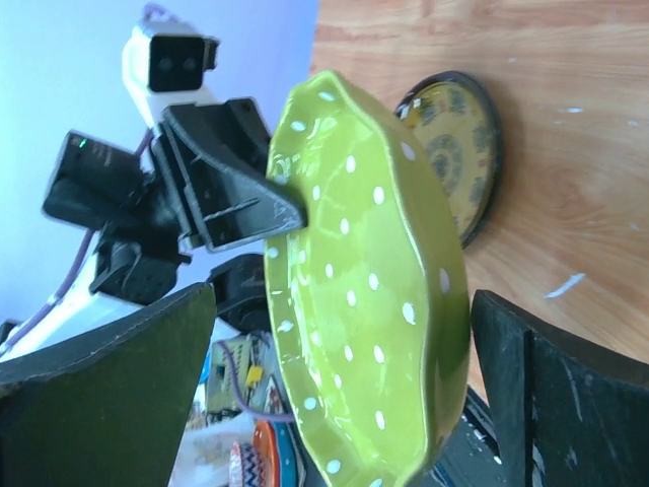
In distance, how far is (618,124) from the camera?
0.221 m

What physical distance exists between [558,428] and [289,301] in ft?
0.712

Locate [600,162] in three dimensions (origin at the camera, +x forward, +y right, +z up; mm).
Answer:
(230, 155, 45)

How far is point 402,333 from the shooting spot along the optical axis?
171 mm

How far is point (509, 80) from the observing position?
0.969ft

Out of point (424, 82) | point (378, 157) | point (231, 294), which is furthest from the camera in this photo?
point (231, 294)

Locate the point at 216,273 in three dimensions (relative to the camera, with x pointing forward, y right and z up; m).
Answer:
(0.518, -0.125, -0.035)

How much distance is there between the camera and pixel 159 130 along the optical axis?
0.973 feet

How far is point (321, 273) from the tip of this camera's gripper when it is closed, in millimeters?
92

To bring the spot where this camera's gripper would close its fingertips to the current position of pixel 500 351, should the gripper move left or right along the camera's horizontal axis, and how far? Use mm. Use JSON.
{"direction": "right", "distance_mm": 41}

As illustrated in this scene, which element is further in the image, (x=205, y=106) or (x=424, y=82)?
(x=424, y=82)

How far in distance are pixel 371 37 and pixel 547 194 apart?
318 millimetres

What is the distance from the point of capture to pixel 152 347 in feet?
0.358

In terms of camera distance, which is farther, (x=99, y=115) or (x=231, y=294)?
(x=99, y=115)

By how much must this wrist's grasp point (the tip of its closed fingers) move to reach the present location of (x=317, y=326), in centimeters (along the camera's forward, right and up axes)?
(10.4, -0.9, -3.1)

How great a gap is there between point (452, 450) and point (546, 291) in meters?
0.165

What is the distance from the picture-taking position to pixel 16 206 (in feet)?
2.259

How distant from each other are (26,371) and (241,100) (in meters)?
0.274

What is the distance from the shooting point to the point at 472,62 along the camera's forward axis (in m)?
0.332

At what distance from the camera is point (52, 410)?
0.076 meters

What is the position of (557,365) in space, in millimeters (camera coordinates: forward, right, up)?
(79, 44, -23)

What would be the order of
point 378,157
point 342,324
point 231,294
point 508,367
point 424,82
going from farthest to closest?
point 231,294
point 424,82
point 342,324
point 378,157
point 508,367

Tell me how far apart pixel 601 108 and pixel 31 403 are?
0.275m

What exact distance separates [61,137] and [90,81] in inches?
3.70

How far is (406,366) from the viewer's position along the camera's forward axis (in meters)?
0.170

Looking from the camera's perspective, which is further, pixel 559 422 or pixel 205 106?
pixel 205 106

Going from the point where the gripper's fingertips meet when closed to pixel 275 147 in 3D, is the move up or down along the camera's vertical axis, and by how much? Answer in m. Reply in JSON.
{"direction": "up", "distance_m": 0.072}
